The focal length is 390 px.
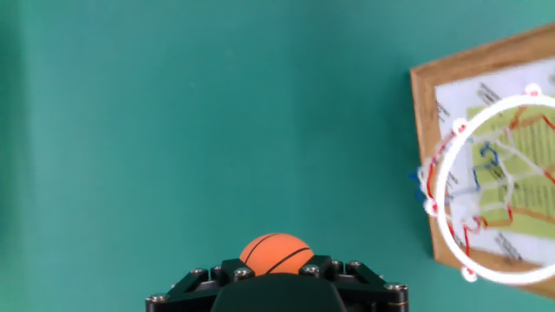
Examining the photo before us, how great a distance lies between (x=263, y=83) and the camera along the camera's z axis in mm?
522

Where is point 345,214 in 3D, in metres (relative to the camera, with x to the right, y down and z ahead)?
(0.088, 0.072, 0.532)

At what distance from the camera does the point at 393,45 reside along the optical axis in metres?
0.522

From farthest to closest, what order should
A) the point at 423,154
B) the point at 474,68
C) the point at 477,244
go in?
the point at 423,154
the point at 477,244
the point at 474,68

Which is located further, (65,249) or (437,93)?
(65,249)

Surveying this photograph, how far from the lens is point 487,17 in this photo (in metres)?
0.522

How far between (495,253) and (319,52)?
31.9 centimetres

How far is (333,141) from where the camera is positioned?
0.527 m

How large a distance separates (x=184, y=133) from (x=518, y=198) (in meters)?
0.395

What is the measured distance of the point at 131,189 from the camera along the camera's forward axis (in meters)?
0.525

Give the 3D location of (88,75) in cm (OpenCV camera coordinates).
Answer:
(-25.4, -11.3, 51.8)

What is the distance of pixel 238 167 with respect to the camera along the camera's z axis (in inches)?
20.73

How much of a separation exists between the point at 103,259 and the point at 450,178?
1.509 feet

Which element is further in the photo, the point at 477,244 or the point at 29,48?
the point at 29,48

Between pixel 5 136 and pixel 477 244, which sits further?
pixel 5 136

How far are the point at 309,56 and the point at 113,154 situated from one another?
0.291m

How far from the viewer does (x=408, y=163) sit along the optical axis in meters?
0.530

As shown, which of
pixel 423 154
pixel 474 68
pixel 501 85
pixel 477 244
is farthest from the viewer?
pixel 423 154

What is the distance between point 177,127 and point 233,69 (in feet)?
0.354

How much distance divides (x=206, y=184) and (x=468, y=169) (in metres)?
0.323

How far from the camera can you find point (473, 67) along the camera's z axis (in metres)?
0.410

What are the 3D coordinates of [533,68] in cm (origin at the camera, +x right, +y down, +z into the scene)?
(22.5, -8.3, 34.8)

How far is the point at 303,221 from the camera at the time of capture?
0.532m
